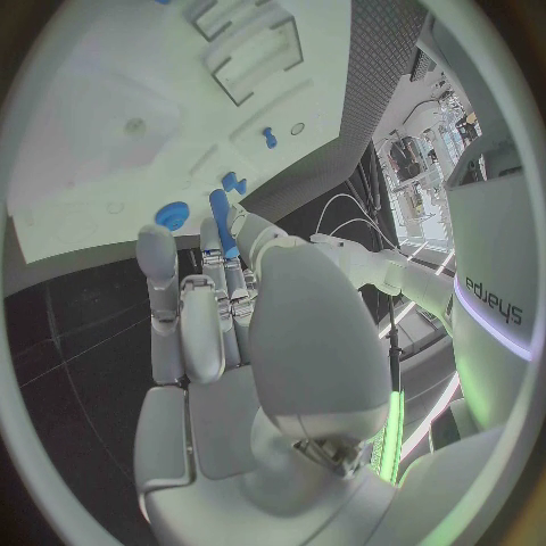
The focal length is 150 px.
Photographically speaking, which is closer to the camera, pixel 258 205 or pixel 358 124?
pixel 358 124

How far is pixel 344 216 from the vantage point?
692 millimetres

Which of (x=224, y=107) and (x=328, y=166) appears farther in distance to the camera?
(x=328, y=166)

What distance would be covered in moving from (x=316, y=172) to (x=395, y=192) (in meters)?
3.460

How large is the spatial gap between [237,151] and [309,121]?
0.114 metres

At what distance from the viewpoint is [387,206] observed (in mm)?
1147

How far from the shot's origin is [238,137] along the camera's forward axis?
0.521 ft

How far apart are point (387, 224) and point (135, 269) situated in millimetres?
1986

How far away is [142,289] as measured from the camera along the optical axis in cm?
60.2

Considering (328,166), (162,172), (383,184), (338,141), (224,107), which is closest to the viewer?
(224,107)

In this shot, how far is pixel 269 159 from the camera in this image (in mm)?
236

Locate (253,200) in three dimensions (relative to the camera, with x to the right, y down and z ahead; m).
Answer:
(-0.039, -0.152, 0.385)

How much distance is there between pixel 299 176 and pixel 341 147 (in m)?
0.125

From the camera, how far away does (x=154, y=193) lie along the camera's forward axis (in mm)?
164

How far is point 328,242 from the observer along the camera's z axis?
33.1cm

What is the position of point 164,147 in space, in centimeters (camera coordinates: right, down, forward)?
(-10.7, -10.4, 11.6)

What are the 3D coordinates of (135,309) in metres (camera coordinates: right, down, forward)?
(-0.626, 0.141, 0.560)

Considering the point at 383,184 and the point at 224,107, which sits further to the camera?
the point at 383,184

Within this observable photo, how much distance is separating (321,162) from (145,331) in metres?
0.870

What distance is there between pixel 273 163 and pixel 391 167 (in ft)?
11.684

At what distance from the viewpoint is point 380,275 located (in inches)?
14.90

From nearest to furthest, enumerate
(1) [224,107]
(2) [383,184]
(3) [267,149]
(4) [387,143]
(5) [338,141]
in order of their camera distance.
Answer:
(1) [224,107]
(3) [267,149]
(5) [338,141]
(2) [383,184]
(4) [387,143]

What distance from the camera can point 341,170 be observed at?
1.454 ft
